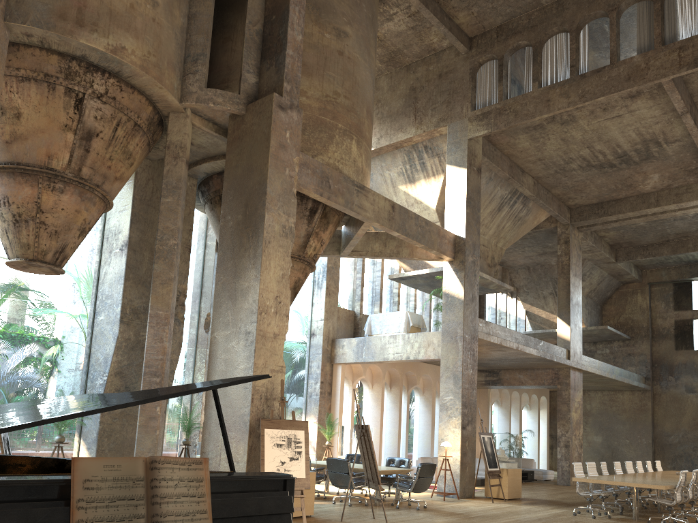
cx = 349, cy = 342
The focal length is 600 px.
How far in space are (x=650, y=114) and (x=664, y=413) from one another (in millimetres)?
16140

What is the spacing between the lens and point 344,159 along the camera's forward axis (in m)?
11.8

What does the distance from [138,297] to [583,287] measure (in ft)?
67.7

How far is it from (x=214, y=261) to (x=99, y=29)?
708 cm

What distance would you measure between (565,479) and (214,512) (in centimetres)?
1961

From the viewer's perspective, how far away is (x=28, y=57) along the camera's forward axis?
26.5 ft

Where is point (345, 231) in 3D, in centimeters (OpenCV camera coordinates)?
(-7, -266, 1432)

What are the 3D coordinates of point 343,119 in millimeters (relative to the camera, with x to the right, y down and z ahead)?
(-101, -4426, 11882)

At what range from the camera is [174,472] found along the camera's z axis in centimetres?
162

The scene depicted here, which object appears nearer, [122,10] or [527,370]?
[122,10]

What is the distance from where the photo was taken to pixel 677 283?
26.8 metres

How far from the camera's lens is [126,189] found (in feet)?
37.2

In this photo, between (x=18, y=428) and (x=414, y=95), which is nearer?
(x=18, y=428)

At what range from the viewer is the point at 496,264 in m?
19.9

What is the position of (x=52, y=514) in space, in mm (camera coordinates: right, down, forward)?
(-691, 401, 1395)

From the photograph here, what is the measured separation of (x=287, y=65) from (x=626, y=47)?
46.4 feet

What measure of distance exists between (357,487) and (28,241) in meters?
7.00

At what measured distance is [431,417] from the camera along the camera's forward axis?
2078 centimetres

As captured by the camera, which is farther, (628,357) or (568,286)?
(628,357)

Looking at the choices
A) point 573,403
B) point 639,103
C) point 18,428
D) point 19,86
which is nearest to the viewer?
point 18,428

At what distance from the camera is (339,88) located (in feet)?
38.9

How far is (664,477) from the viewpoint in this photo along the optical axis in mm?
13304

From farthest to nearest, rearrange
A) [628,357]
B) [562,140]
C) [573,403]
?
[628,357]
[573,403]
[562,140]
